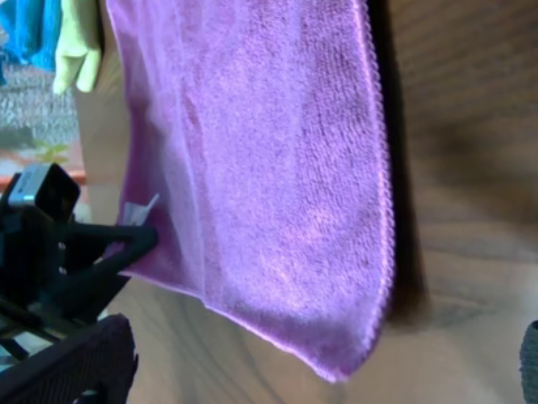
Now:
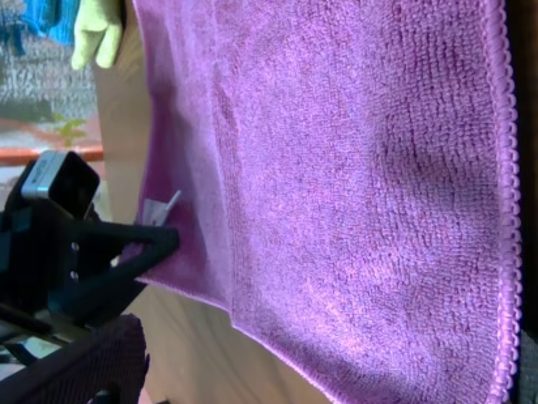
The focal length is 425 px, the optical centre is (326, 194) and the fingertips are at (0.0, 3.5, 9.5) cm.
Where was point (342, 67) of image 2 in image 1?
[276, 72]
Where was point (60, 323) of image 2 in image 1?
[51, 316]
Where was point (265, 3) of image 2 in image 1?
[219, 23]
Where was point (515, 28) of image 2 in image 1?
[378, 32]
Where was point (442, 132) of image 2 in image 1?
[338, 114]
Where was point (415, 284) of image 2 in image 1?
[334, 238]
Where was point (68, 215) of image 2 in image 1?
[53, 221]
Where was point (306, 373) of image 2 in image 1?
[260, 331]
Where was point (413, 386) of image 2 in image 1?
[336, 322]
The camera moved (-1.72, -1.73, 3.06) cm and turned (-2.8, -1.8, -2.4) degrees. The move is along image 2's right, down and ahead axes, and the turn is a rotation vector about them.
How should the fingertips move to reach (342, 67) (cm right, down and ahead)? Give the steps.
In image 1: (276, 72)
Lens distortion: small
Corrected for the turn = (276, 72) rotated by (2.8, 1.8, 2.4) degrees = (294, 48)
Shift in x = 294 - 342 = -48 px
Pixels from centre = 294 - 326 = -32 px
Depth = (focal length × move right - pixels from centre × move ahead) / shift = (425 × (-1.72) - (-32) × 3.06) / (-48) = (-731 - (-97.92)) / (-48) = -633.08 / (-48) = 13.2 cm
Right of the camera = (x - centre x) × depth / focal length = (342 - 326) × 13.2 / 425 = 0.5 cm
Down from the camera = (y - centre y) × depth / focal length = (67 - 194) × 13.2 / 425 = -3.9 cm
From the fingertips = (right, down, depth) - fingertips = (0.5, -3.9, 13.2) - (0.0, 3.5, 9.5) = (0.5, -7.4, 3.7) cm
Between the fingers? no
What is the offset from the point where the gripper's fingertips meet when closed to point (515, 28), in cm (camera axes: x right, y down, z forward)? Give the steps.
In image 1: (378, 32)
Lens distortion: small
Corrected for the turn = (378, 32) rotated by (2.8, 1.8, 2.4) degrees = (400, 10)
Shift in x = 400 - 515 = -115 px
Pixels from centre = 400 - 326 = 74 px
Depth = (focal length × move right - pixels from centre × move ahead) / shift = (425 × (-1.72) - 74 × 3.06) / (-115) = (-731 - 226.44) / (-115) = -957.44 / (-115) = 8.3 cm
Right of the camera = (x - centre x) × depth / focal length = (515 - 326) × 8.3 / 425 = 3.7 cm
Down from the camera = (y - centre y) × depth / focal length = (28 - 194) × 8.3 / 425 = -3.2 cm
From the fingertips = (right, down, depth) - fingertips = (3.7, -3.2, 8.3) - (0.0, 3.5, 9.5) = (3.7, -6.7, -1.2) cm
Between the fingers? no
